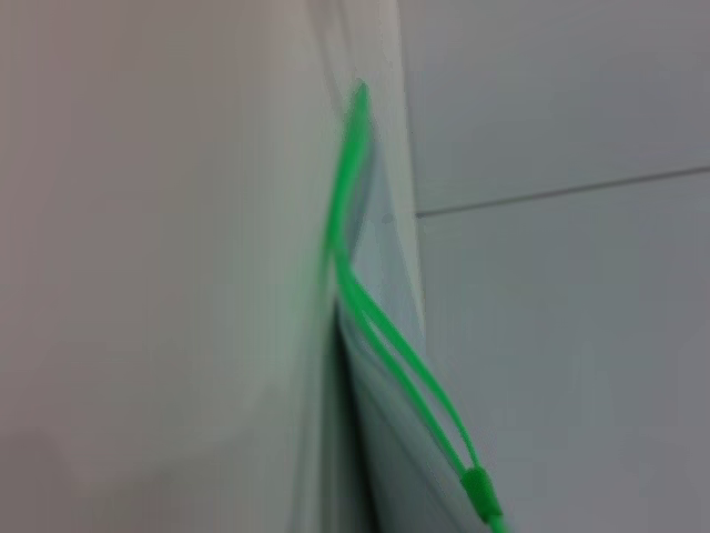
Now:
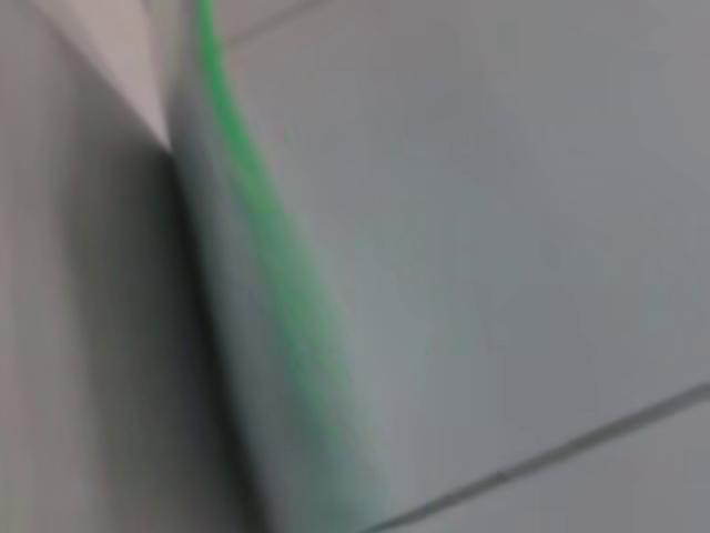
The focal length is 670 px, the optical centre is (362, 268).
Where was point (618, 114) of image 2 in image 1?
out of view
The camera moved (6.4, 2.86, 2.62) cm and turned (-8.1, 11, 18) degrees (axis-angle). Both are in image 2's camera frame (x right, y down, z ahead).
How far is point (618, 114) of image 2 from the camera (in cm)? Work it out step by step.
Match in image 1: out of view, so can't triangulate
Depth by eye ≈ 40.4 cm
